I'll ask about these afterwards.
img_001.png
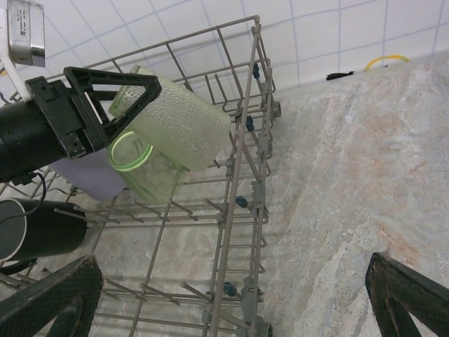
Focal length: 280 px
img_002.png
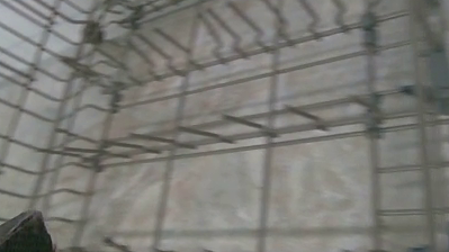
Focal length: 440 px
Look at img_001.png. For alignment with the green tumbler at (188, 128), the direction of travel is left.
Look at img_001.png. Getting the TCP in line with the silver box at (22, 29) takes 0.163m left and 0.078m up.
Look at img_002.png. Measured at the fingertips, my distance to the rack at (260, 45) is 0.376m.
